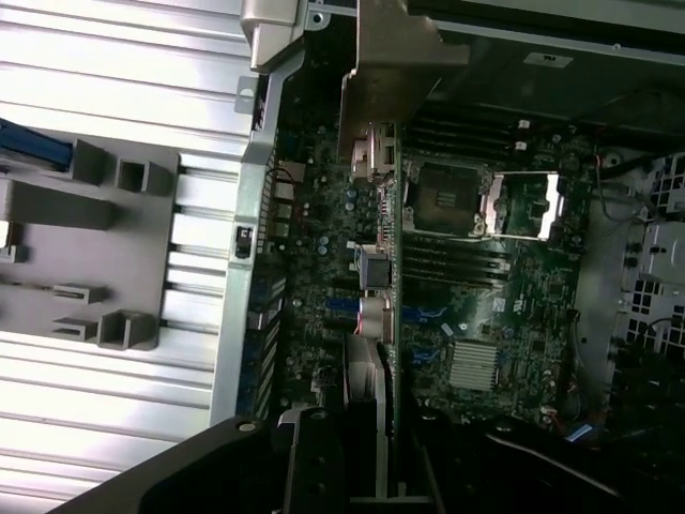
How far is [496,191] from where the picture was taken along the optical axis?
1.311ft

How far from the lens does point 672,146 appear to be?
0.410 metres

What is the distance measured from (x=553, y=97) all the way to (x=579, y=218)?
0.403 feet

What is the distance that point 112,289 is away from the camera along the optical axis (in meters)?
0.429

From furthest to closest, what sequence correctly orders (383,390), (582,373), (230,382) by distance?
(582,373) → (230,382) → (383,390)

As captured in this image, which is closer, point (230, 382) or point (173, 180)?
point (230, 382)

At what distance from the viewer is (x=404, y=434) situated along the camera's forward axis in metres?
0.112

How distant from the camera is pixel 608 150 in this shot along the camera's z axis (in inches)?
16.71

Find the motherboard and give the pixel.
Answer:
(502,311)

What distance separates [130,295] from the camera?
430 mm

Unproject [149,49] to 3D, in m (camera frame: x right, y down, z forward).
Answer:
(-0.196, -0.217, 0.426)

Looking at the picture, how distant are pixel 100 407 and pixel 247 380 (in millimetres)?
240

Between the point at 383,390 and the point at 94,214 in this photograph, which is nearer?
the point at 383,390

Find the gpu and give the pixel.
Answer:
(393, 269)

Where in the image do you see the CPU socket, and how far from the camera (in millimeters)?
(450, 198), 409 millimeters

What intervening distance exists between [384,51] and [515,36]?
0.215 meters

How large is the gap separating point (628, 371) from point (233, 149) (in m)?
0.420

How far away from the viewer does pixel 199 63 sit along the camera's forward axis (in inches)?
16.74

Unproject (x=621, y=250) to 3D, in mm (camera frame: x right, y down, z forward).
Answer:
(287, -13, 427)

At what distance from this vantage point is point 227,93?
16.76 inches
